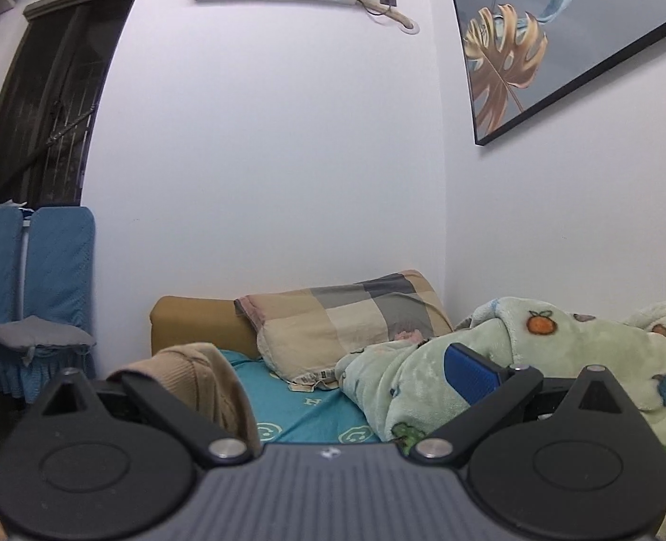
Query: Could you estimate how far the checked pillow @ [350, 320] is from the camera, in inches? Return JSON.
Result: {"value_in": 42.3}
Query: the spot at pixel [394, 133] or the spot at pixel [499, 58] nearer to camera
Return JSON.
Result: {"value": "spot at pixel [499, 58]"}
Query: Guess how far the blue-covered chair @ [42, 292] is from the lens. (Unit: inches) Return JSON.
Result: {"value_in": 43.0}
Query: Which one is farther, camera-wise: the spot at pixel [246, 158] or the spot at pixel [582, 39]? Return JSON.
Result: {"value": "spot at pixel [246, 158]"}
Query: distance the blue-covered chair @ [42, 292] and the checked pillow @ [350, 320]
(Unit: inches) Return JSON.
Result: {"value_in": 49.6}
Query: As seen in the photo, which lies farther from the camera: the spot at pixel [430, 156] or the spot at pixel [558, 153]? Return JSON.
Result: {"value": "spot at pixel [430, 156]"}
